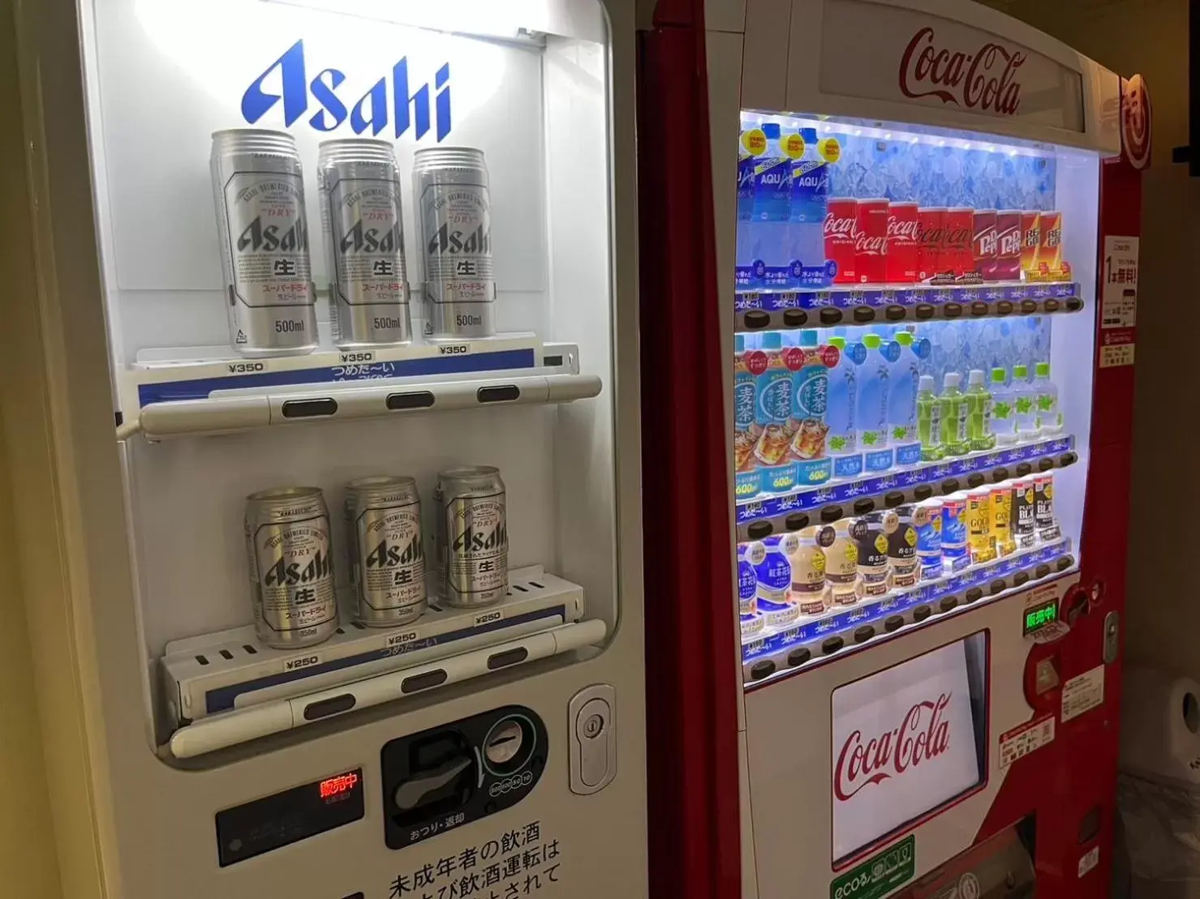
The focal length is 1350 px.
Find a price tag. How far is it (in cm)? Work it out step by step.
Pixel: (1120, 283)
Edges: (1117, 326), (1121, 237)
Span in pixels = √((1121 - 1117)² + (326 - 237)²) = 89 px
True span ≈ 12.2 cm
Distance from the camera = focal length · true span / span in pixels = 1350 · 12.2 / 89 = 185.1 cm
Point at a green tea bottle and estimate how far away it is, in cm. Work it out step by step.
Pixel: (929, 421)
Edges: (926, 375), (932, 460)
Span in pixels = √((932 - 926)² + (460 - 375)²) = 85 px
True span ≈ 11.1 cm
Distance from the camera = focal length · true span / span in pixels = 1350 · 11.1 / 85 = 176.3 cm
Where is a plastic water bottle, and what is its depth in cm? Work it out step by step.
Pixel: (773, 210)
Edges: (772, 122), (773, 287)
Span in pixels = √((773 - 772)² + (287 - 122)²) = 165 px
True span ≈ 18.9 cm
Distance from the camera = focal length · true span / span in pixels = 1350 · 18.9 / 165 = 154.6 cm
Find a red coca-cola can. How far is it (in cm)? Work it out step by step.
Pixel: (871, 241)
Edges: (870, 283), (872, 198)
Span in pixels = √((872 - 870)² + (283 - 198)²) = 85 px
True span ≈ 10.5 cm
Distance from the camera = focal length · true span / span in pixels = 1350 · 10.5 / 85 = 166.8 cm
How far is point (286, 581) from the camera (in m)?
1.212
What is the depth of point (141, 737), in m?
1.121
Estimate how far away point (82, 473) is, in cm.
109.2
